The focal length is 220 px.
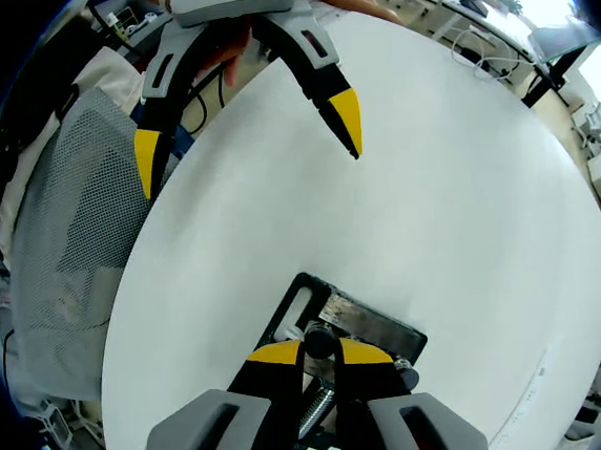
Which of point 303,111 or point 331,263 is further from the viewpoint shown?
point 303,111

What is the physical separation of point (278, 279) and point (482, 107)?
396 mm

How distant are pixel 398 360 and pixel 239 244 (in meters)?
0.166

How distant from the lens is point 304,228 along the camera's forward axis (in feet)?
0.661

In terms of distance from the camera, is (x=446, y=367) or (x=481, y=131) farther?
(x=481, y=131)

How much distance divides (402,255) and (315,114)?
17.8 centimetres

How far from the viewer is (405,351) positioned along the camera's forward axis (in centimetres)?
12.9

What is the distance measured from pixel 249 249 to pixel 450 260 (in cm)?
19.7

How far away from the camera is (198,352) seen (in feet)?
0.587

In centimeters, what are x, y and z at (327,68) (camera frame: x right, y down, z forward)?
(1.7, -10.9, 12.6)

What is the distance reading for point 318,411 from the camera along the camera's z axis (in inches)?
4.99

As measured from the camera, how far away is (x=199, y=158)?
0.748 ft

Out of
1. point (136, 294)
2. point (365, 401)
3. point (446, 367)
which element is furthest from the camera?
point (136, 294)

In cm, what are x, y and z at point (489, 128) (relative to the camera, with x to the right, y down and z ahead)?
(27.9, -15.2, 22.1)

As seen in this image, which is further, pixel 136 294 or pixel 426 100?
pixel 426 100

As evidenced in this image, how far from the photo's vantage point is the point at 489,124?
8.77 inches

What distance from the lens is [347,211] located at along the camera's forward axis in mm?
203

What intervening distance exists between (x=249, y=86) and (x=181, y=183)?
15.4cm

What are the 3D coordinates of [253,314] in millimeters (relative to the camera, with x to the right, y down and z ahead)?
(-43, 80, 186)

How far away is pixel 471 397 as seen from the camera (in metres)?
0.140

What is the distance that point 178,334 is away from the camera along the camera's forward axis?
184 millimetres

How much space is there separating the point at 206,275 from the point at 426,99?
0.344 meters

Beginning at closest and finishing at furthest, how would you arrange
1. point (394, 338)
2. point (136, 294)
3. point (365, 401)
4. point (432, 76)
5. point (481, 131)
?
1. point (365, 401)
2. point (394, 338)
3. point (136, 294)
4. point (481, 131)
5. point (432, 76)
